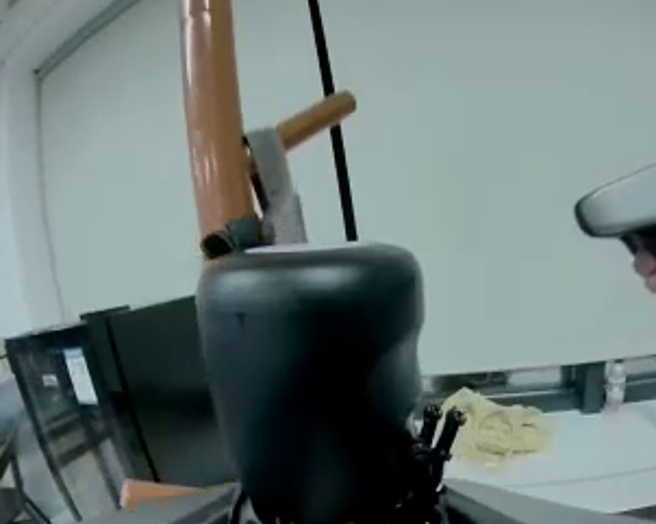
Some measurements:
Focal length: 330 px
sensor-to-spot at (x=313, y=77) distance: 3.8 feet.
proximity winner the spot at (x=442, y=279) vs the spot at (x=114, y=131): The spot at (x=442, y=279).
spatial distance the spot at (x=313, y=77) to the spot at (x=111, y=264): 4.2 feet.
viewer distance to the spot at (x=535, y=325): 3.2 feet.
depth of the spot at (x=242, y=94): 4.0 feet.
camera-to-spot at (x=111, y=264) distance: 5.0 feet.
